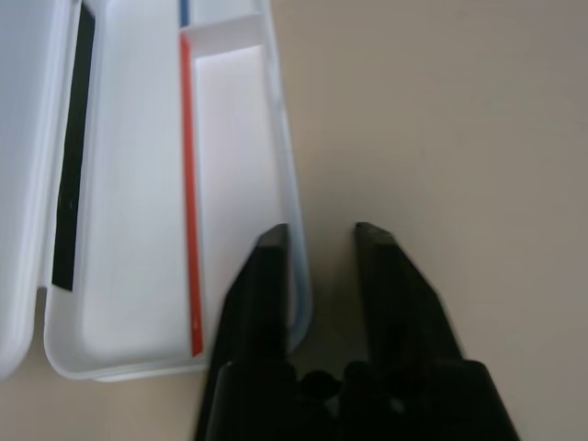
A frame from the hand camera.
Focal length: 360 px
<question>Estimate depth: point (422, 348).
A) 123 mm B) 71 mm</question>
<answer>B</answer>
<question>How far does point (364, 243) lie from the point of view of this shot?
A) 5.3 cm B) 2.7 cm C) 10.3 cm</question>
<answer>C</answer>
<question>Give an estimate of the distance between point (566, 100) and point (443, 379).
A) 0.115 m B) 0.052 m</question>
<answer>A</answer>
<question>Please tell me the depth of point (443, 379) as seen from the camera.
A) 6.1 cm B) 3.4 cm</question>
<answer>A</answer>
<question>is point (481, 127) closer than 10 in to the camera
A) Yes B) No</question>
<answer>A</answer>
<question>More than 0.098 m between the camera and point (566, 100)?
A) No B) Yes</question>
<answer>B</answer>
